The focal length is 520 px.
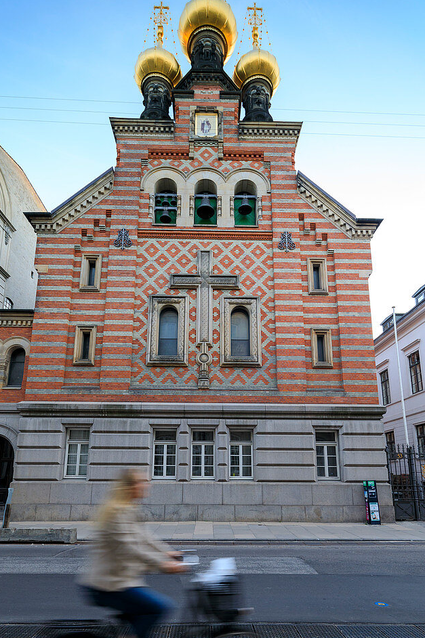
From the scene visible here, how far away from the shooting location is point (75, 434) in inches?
838

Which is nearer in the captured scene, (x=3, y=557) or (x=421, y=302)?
(x=3, y=557)

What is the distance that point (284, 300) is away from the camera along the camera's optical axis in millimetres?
22489

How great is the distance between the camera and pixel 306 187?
2400cm

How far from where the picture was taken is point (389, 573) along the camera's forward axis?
1106cm

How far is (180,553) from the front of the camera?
18.1ft

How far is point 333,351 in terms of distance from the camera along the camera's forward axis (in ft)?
72.8

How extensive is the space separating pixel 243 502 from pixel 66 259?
502 inches

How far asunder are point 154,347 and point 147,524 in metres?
6.96

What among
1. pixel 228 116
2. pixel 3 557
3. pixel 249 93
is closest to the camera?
pixel 3 557

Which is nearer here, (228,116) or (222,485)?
(222,485)

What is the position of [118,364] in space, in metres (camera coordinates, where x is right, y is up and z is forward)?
(-3.87, -1.86, 21.44)

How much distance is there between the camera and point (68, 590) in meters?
9.37

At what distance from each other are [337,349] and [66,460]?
1220 cm

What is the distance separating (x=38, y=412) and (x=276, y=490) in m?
9.98

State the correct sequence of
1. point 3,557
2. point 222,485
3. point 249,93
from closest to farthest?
point 3,557 < point 222,485 < point 249,93

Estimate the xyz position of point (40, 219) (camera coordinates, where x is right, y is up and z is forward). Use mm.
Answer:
(-7756, 4509, 23202)

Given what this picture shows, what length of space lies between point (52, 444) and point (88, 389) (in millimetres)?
2558

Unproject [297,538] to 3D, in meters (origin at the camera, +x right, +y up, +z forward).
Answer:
(2.59, -6.71, 15.90)

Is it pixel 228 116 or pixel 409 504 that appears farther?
pixel 228 116

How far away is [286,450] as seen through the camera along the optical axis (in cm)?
2076

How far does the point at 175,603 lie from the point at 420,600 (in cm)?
419

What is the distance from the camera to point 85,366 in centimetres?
2179
